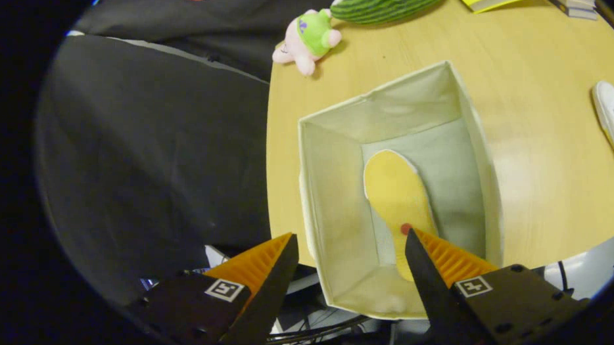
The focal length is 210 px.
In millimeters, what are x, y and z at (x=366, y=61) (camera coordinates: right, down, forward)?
(122, -282, 395)

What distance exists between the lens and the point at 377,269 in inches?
12.07

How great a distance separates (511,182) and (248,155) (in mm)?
924

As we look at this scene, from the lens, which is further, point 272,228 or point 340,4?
point 272,228

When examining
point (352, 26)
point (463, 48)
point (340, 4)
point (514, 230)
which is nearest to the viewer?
point (514, 230)

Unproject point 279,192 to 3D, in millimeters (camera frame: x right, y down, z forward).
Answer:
(-73, 60, 555)

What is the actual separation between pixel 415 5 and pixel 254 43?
611 mm

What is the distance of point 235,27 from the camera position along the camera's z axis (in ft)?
1.782

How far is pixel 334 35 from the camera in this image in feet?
1.278

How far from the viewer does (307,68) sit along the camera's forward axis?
0.456 meters

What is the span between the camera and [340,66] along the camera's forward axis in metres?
0.444

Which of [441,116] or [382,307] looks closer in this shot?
[382,307]

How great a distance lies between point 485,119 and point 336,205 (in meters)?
0.272

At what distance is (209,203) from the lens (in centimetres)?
84.1

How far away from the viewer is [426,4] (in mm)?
247

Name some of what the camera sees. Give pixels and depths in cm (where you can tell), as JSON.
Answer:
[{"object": "small plush toy", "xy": [307, 37], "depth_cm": 39.7}, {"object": "wooden table", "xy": [534, 110]}, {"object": "storage box", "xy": [330, 175], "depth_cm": 28.3}]

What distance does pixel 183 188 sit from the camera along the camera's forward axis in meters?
0.750

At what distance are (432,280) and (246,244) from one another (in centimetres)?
103.3
